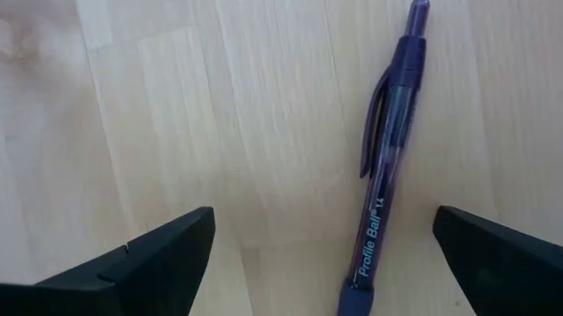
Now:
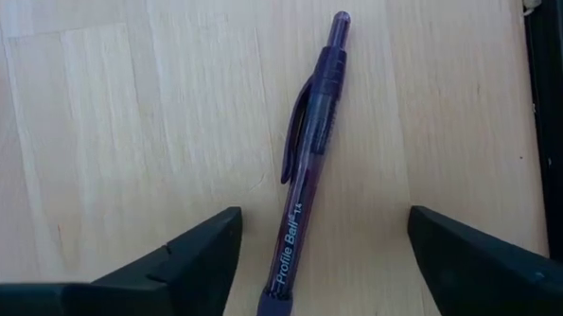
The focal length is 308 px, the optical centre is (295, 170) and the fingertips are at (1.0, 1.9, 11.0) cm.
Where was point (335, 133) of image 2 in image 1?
[415, 126]
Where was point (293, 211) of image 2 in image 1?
[375, 205]
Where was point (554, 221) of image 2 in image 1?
out of view
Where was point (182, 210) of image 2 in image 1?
[259, 205]
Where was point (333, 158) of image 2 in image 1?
[413, 151]
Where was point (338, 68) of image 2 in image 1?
[418, 58]
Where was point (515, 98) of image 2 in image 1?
out of view
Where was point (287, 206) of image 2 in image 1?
[367, 201]
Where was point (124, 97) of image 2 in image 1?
[199, 99]
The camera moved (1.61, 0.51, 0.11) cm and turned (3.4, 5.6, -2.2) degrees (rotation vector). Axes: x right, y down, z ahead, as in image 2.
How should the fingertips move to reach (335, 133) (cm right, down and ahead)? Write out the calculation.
In image 1: (415, 126)
Lens distortion: small
Corrected for the turn = (415, 126) rotated by (-3.4, -5.6, 2.2) degrees = (382, 150)
Parallax in x = 382 - 335 = 47 px
Pixels from centre = 382 - 295 = 87 px
Depth = (focal length · move right - pixels from centre · move ahead) / parallax = (308 · 1.61 - 87 · 0.11) / 47 = (495.88 - 9.57) / 47 = 486.31 / 47 = 10.3 cm
Right of the camera = (x - centre x) · depth / focal length = (335 - 295) · 10.3 / 308 = 1.3 cm
Down from the camera = (y - centre y) · depth / focal length = (133 - 170) · 10.3 / 308 = -1.2 cm
Offset = (right, down, depth) - fingertips = (1.3, -1.2, 10.3) - (1.0, 1.9, 11.0) = (0.3, -3.1, -0.7) cm
Is that point where the fingertips would close? no
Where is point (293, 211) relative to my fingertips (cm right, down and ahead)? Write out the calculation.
In image 1: (375, 205)
Lens distortion: small
Corrected for the turn = (375, 205) rotated by (-3.4, -5.6, 2.2) degrees = (342, 225)
Parallax in x = 342 - 293 = 49 px
Pixels from centre = 342 - 295 = 47 px
Depth = (focal length · move right - pixels from centre · move ahead) / parallax = (308 · 1.61 - 47 · 0.11) / 49 = (495.88 - 5.17) / 49 = 490.71 / 49 = 10.0 cm
Right of the camera = (x - centre x) · depth / focal length = (293 - 295) · 10.0 / 308 = -0.1 cm
Down from the camera = (y - centre y) · depth / focal length = (211 - 170) · 10.0 / 308 = 1.3 cm
Offset = (right, down, depth) - fingertips = (-0.1, 1.3, 10.0) - (1.0, 1.9, 11.0) = (-1.1, -0.6, -1.0) cm
Is that point where the fingertips would close? yes
